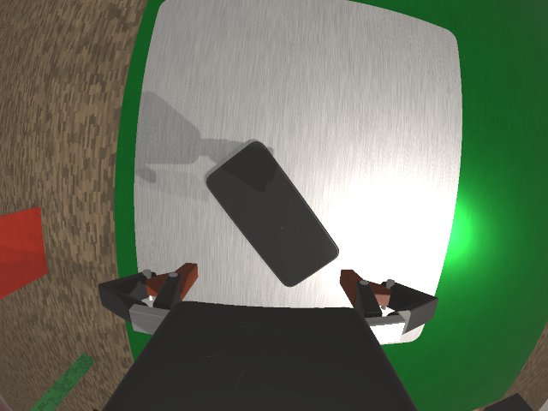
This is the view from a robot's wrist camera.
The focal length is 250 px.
The phone is located 106 mm from the end effector's fingertips.
The lateral correction needed for the spot at <199, 50> is to the left.
To be level with the spot at <471, 183>, the gripper must still advance 109 mm.
Getting the TCP in line with the spot at <158, 85> takes 120 mm left and 155 mm up.
Viewed through the wrist-mounted camera, the spot at <199, 50> is displaced vertically from the gripper's boresight by 189 mm up.
The lateral and vertical move bringing the gripper in line with the spot at <471, 183> is 243 mm right and 52 mm up.
